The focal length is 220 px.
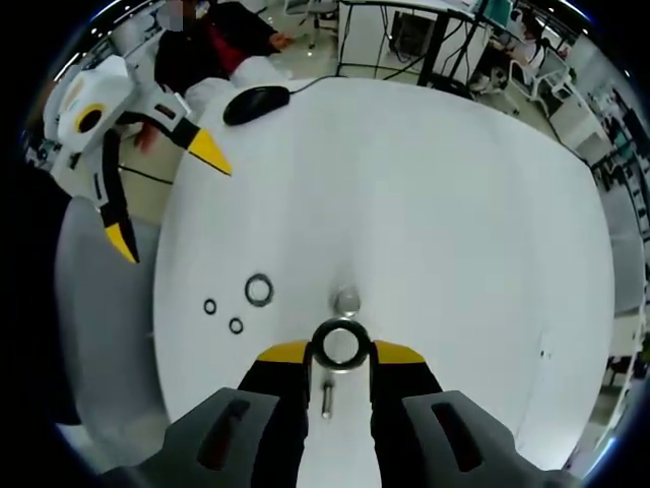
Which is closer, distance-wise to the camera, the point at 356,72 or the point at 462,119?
the point at 462,119

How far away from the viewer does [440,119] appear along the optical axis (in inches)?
10.78

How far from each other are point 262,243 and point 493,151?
0.384 metres

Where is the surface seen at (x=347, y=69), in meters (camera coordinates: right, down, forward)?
(0.128, -1.485, 1.329)

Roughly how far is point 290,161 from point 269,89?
0.456ft

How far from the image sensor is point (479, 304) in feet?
0.693

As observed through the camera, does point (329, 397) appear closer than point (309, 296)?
Yes

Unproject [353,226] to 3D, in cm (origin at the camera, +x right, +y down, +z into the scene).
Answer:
(2.4, -2.5, 23.5)

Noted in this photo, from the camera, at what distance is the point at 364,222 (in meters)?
0.236

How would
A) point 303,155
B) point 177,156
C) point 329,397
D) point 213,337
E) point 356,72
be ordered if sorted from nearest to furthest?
1. point 329,397
2. point 213,337
3. point 303,155
4. point 177,156
5. point 356,72

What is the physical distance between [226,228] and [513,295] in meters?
0.385

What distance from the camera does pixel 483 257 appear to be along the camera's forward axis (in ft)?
0.736

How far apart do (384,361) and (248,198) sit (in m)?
0.234

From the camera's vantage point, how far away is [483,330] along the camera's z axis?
0.668 ft

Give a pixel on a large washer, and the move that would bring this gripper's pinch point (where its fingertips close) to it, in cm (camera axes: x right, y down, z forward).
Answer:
(340, 345), offset (0.5, 3.8, 8.2)

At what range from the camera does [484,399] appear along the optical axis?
0.180 meters

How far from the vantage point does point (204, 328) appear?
21.1 cm

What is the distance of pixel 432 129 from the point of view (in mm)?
268
